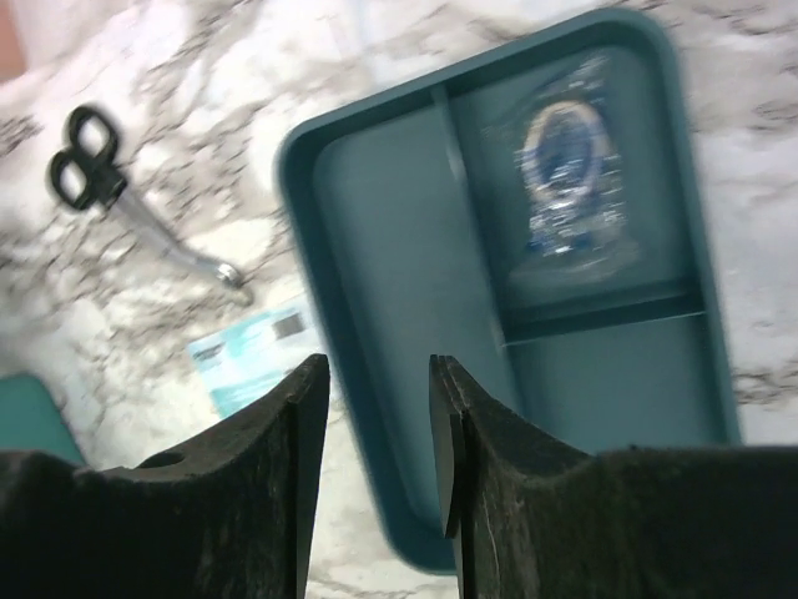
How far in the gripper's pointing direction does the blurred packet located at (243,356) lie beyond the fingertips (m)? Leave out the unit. 0.071
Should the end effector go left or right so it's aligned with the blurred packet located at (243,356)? left
